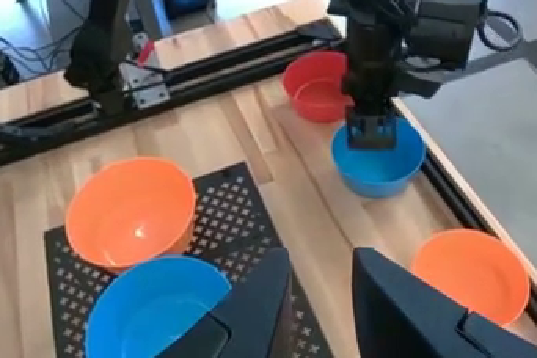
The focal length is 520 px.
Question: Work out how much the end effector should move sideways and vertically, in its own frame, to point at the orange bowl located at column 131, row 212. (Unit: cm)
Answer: 16.1 centimeters to the left and 14.2 centimeters down

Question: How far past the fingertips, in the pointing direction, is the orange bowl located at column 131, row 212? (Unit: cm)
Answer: Roughly 36.6 centimeters

